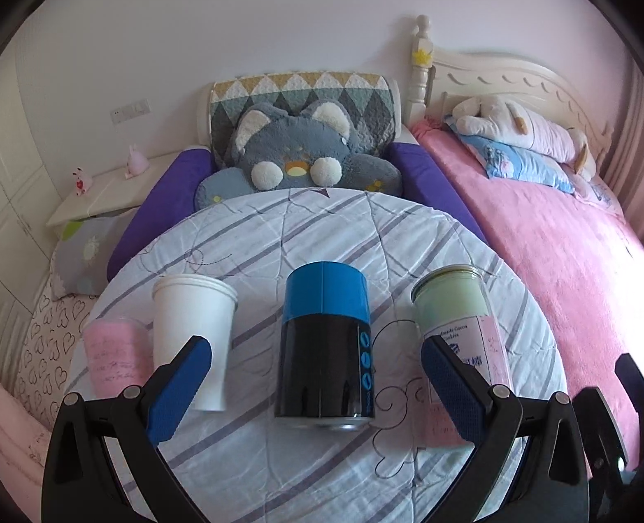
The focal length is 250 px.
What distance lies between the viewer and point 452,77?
0.744 m

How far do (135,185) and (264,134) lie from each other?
64.2cm

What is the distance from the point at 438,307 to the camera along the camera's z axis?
0.544 ft

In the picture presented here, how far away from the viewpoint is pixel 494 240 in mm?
514

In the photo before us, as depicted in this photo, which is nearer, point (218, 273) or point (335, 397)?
point (335, 397)

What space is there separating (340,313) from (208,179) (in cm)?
69.6

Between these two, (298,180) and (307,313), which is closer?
(307,313)

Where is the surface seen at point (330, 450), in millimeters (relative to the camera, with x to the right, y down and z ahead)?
(7, 135, 145)

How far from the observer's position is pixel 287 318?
0.167 m

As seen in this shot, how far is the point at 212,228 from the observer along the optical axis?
28.7cm

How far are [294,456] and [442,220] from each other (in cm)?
30.7

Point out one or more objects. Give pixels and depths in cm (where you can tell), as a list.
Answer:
- pink label [460,339]: 14.0 cm
- white paper cup [188,332]
- grey plush cat [295,158]: 70.6 cm
- blue band [326,291]
- pink-wrapped cup [114,356]: 13.1 cm
- striped quilt [320,223]: 29.2 cm

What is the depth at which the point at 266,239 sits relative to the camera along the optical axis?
276 millimetres

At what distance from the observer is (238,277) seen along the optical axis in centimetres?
24.2

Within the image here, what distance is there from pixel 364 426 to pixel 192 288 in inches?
6.25

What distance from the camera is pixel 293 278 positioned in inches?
7.20

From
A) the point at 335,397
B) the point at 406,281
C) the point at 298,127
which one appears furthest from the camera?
the point at 298,127

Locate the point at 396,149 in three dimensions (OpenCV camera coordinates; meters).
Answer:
(0.247, -0.367, 0.750)
